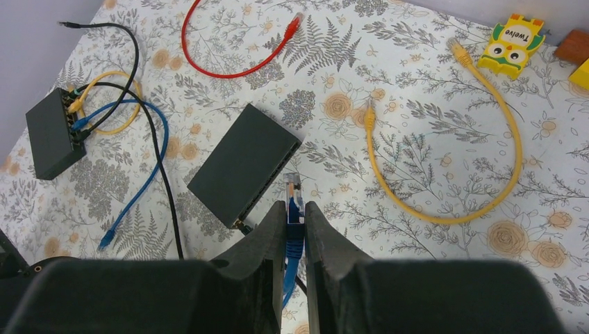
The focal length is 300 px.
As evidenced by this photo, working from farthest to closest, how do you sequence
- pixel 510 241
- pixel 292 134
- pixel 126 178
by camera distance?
pixel 126 178, pixel 292 134, pixel 510 241

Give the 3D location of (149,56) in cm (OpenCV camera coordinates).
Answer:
(-28.3, -21.9, 57.0)

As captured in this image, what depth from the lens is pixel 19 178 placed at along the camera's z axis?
24.40 inches

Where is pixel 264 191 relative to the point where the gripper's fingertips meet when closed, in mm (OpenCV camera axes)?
(-46, 11, 283)

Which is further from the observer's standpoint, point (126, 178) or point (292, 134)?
point (126, 178)

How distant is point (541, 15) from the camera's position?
346 millimetres

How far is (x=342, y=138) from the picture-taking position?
1.373ft

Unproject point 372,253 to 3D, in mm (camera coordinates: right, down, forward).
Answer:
(94, 104, 376)

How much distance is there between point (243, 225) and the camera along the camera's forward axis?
433 millimetres

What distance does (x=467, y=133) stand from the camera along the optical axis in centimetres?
36.9

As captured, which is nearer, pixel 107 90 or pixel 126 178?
pixel 126 178

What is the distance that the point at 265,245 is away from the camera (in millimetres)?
89

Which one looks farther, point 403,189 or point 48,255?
point 48,255

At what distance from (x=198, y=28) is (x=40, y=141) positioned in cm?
38.1

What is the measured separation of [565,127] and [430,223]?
0.18 meters

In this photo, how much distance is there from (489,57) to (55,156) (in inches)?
28.57

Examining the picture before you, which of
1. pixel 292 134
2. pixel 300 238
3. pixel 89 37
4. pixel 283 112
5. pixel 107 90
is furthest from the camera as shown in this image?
pixel 89 37

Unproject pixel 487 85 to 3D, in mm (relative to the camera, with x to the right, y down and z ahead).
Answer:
(235, -105, 367)

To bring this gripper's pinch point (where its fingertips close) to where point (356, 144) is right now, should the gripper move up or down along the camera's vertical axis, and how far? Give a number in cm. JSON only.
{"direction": "up", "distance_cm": 5.4}

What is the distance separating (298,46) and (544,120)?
1.116 feet

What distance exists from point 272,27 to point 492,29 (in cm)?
31.8

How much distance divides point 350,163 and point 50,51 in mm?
717

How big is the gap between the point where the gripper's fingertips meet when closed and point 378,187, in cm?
26.3

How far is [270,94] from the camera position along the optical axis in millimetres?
469

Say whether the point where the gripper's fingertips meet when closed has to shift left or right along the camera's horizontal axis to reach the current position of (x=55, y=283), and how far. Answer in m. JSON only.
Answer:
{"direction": "left", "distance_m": 0.026}

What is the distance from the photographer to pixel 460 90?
0.38 metres

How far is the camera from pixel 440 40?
15.85 inches
